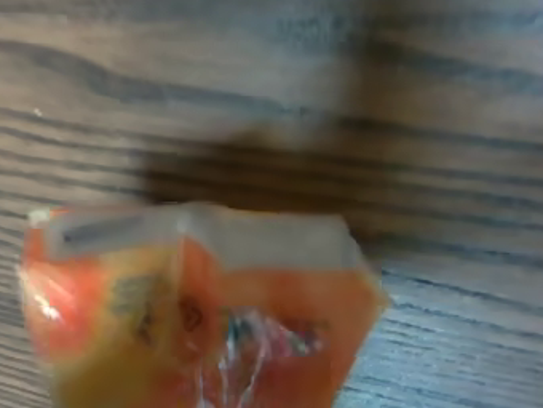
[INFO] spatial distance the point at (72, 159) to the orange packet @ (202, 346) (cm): 6
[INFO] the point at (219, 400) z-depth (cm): 7
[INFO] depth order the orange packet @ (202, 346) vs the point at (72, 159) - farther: point at (72, 159)
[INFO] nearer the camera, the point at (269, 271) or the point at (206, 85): point at (269, 271)
